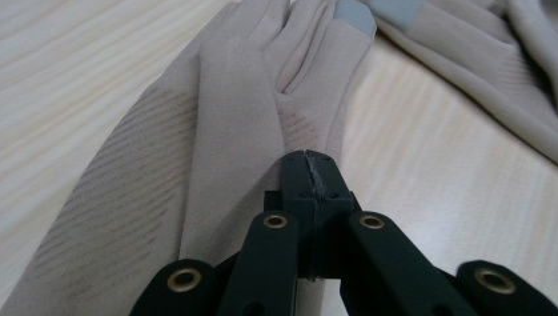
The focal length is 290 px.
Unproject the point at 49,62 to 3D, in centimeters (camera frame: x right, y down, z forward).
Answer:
(-10.1, -4.2, 12.7)

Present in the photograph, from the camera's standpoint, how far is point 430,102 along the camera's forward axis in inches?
5.84

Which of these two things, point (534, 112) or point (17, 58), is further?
point (534, 112)

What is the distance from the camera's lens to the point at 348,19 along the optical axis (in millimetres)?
149

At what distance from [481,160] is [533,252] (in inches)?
1.70

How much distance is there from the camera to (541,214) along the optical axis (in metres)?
0.129

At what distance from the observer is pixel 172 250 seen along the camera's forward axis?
8.9 cm

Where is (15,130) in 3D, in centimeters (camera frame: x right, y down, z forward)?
(-10.3, -1.1, 11.2)

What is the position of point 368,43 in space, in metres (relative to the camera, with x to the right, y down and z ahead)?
(0.045, -0.058, 0.146)

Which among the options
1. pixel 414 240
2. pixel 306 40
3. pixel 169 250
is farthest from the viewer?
pixel 306 40

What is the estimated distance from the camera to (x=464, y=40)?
155 mm

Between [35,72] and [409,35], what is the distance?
0.181m

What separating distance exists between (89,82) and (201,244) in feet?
0.303

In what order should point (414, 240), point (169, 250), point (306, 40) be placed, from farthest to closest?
point (306, 40) > point (414, 240) > point (169, 250)

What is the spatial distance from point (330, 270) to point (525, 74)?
165 millimetres

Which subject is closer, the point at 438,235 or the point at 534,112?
the point at 438,235

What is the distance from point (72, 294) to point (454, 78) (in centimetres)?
18.5

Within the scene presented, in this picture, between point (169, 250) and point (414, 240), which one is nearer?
point (169, 250)

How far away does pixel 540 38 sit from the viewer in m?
0.159

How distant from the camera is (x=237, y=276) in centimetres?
5.4

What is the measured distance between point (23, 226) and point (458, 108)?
0.194m

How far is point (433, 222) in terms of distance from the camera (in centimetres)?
12.0

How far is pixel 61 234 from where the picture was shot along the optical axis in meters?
0.084
